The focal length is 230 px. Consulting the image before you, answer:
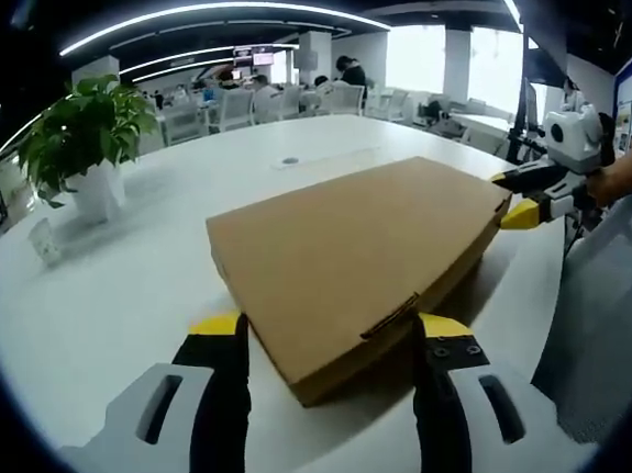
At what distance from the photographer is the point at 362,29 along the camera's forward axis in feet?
14.11

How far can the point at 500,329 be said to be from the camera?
0.570 ft

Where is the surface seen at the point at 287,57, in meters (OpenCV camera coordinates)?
(-0.899, -5.077, 5.191)

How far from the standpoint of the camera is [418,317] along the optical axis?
110 mm

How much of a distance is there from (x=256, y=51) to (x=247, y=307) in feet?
12.34

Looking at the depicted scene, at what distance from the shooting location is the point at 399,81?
4408mm

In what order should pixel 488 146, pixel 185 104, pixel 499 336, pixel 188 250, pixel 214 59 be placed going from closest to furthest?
pixel 499 336 → pixel 188 250 → pixel 488 146 → pixel 185 104 → pixel 214 59

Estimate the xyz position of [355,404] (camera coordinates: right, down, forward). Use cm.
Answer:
(2.8, 13.3, 14.6)

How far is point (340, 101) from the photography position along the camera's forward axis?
106.15 inches

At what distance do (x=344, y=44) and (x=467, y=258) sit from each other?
7.51 m

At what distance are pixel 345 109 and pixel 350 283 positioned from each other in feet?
10.40

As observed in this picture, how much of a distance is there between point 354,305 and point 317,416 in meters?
0.11

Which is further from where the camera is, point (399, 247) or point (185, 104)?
point (185, 104)

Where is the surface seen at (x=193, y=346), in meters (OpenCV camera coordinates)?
(-0.051, 0.047, 0.081)

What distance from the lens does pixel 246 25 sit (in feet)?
12.30

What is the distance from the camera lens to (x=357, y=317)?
10.8cm

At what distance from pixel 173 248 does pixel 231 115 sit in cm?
241.3

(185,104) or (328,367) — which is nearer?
(328,367)

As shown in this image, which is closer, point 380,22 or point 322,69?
point 380,22

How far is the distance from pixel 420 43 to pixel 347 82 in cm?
291.1

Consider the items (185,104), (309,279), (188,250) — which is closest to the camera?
(309,279)

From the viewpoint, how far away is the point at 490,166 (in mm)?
557

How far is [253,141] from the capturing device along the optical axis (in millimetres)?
732
